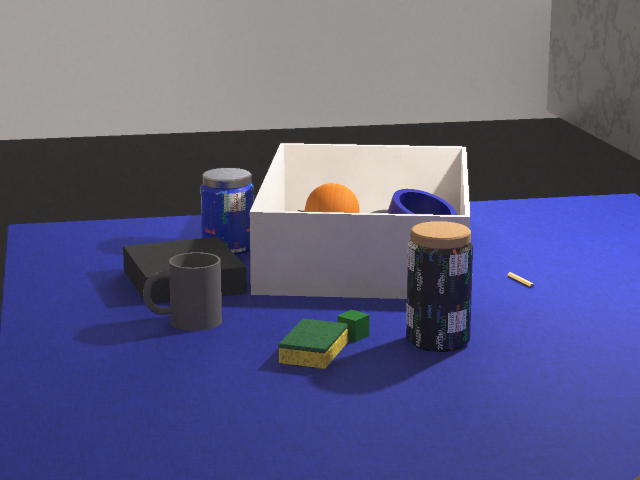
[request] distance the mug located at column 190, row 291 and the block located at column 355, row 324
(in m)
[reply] 0.22
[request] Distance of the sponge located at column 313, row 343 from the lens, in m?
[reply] 1.80
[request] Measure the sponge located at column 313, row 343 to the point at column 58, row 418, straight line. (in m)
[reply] 0.33
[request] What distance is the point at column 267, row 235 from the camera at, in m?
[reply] 2.02
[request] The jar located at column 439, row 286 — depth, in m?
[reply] 1.81
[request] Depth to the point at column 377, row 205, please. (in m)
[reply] 2.41
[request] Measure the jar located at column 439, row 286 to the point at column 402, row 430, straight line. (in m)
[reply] 0.25
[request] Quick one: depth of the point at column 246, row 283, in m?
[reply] 2.05
